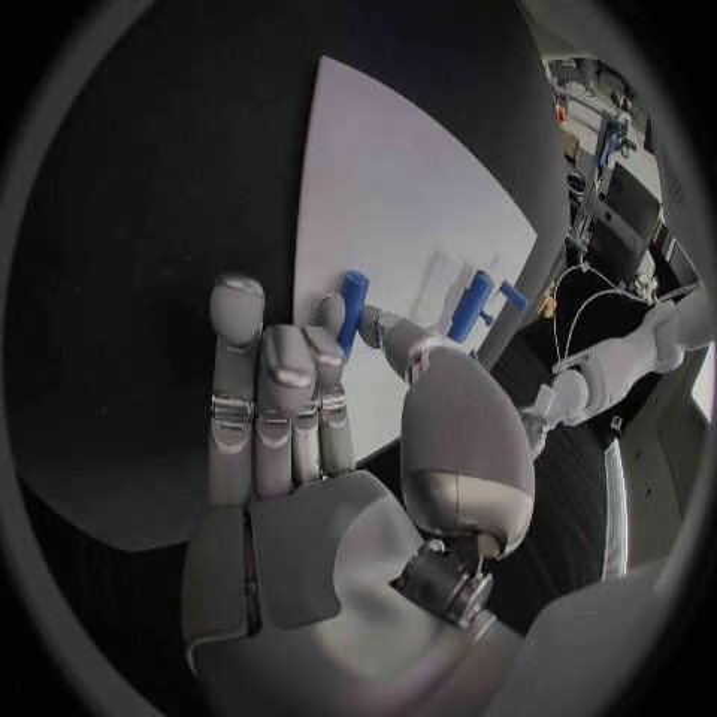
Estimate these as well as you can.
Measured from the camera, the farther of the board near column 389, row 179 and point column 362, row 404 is point column 362, row 404.
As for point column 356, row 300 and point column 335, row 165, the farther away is point column 356, row 300.
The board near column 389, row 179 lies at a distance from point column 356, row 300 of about 5.8 centimeters.
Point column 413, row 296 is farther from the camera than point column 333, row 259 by 5.3 centimeters.
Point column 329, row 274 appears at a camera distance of 11.0 centimeters.
